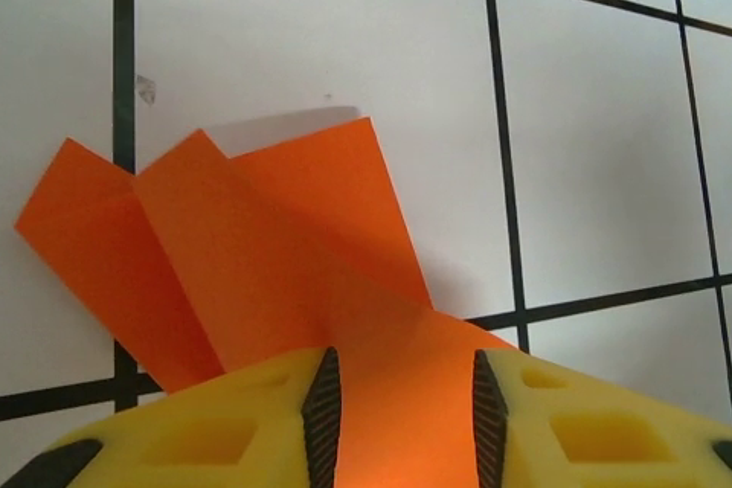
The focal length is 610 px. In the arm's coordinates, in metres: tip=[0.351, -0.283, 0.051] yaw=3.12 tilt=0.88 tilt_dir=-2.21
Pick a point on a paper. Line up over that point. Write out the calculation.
Paper: at (281, 229)
Where the gripper would land: (292, 353)
Gap right in the image ≈ -0.005 m
Gap up in the image ≈ 0.026 m
Image right, in the arm's axes = (cos(yaw), sin(yaw)) = (cos(3.12), sin(3.12)) = (-1.000, 0.022)
Image up, in the arm's axes = (-sin(yaw), cos(yaw)) = (-0.022, -1.000)
Move = gap right * image right + gap up * image up = -0.005 * (-1.000, 0.022) + 0.026 * (-0.022, -1.000) = (0.004, -0.026) m
New position = tip + move = (0.351, -0.283) + (0.004, -0.026) = (0.355, -0.309) m
Distance to move = sqrt(0.004^2 + (-0.026)^2) = 0.026 m
Lined up to begin with (within 0.02 m)? 0.026 >= 0.02, so no
